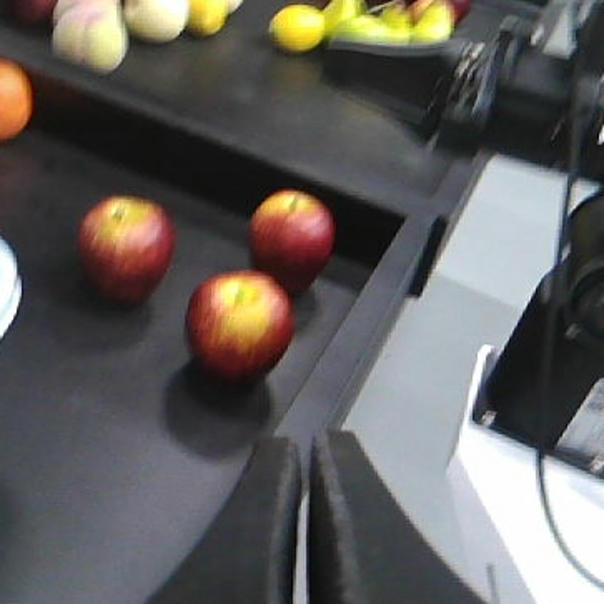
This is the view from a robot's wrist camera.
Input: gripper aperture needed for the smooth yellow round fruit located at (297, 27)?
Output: 7.8 centimetres
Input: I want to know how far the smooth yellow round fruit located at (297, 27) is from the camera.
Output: 117.1 centimetres
